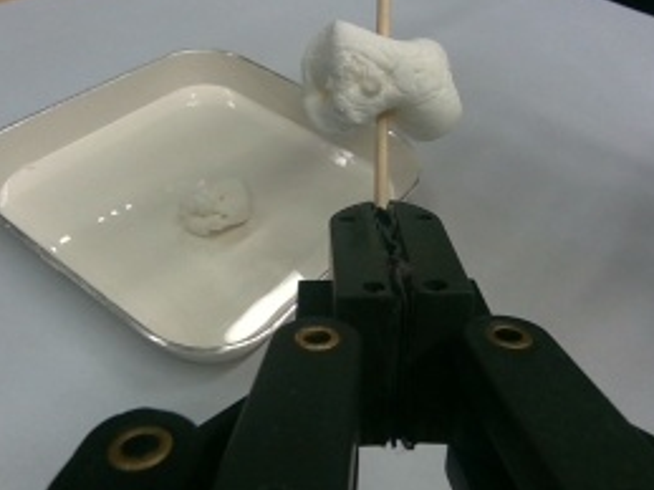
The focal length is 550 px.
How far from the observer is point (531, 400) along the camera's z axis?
62 mm

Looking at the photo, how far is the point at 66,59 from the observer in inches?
12.02

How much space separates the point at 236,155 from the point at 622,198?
198 mm

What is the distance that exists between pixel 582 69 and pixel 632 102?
0.042 meters

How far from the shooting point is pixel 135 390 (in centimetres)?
18.0

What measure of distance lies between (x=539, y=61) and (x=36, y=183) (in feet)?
1.048

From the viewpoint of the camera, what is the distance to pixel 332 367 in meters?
0.069

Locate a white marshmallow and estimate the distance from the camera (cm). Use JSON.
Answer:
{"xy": [382, 79], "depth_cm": 16.9}

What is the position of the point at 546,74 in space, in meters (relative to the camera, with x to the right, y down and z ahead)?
(0.146, -0.113, 0.360)

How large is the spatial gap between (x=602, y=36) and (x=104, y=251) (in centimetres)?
39.2

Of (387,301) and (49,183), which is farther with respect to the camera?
(49,183)

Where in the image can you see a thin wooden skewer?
[382, 132]

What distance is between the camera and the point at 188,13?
0.358m

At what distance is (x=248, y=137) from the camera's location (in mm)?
274

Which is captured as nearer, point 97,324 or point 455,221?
point 97,324

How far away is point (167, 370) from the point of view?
18.6 centimetres

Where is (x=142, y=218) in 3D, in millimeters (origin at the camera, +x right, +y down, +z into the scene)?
(-77, -11, 229)

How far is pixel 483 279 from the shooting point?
0.760ft

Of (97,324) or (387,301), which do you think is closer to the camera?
(387,301)
